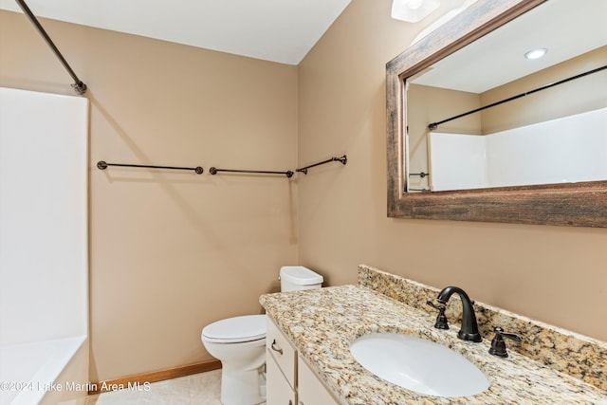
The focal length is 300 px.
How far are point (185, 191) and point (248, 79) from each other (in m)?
1.03

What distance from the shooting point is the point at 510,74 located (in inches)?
35.7

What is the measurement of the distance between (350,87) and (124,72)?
61.9 inches

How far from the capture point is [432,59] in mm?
1163

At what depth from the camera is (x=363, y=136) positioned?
1.63 meters

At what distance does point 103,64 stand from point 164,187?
2.97 feet

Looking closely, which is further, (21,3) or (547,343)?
(21,3)

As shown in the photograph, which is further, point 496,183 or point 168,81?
point 168,81

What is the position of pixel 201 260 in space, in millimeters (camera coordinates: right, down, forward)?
(-766, 435, 2260)

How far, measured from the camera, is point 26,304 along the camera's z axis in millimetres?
1823

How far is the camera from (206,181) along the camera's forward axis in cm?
229

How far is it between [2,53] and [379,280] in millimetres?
2589

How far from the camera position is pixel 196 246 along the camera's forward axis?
88.5 inches

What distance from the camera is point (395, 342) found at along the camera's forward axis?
1018mm

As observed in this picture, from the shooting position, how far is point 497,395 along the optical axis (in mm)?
663

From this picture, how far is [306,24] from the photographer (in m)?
2.01

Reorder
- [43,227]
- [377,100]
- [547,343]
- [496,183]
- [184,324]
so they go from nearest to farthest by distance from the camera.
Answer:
[547,343] < [496,183] < [377,100] < [43,227] < [184,324]

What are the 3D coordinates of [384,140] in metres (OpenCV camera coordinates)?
(0.40, -0.30, 1.47)

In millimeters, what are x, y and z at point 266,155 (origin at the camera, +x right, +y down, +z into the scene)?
(-309, -392, 2482)

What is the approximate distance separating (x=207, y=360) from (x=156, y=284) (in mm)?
695

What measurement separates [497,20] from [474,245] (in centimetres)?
71

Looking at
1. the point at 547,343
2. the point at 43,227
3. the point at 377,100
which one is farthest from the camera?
the point at 43,227

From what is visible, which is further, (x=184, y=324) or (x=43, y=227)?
(x=184, y=324)
